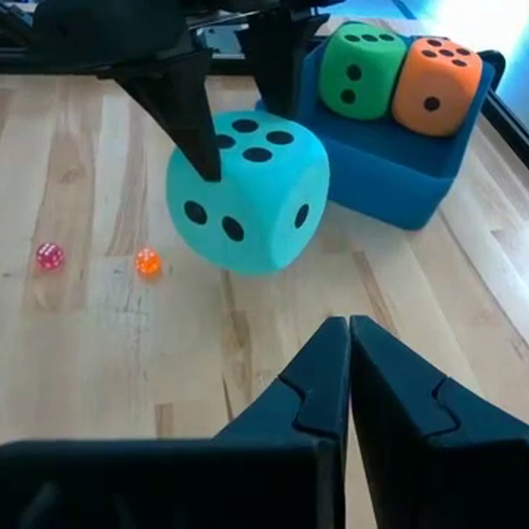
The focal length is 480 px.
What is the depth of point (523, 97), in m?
2.621
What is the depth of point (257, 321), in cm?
34.9
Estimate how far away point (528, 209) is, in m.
0.483
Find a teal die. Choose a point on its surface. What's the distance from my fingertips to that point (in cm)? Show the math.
Where the fingertips would meet: at (358, 343), depth ≈ 10.9 cm
Teal die: at (247, 191), depth ≈ 26.9 cm
Forward = object depth - fingertip depth = 26.9 - 10.9 = 16.0 cm
Right of the fingertips ≈ -4.7 cm
Down from the fingertips ≈ -5.8 cm
Distance = √(forward² + right² + down²) = √(16.0² + (-4.7)² + (-5.8)²) = 17.7 cm
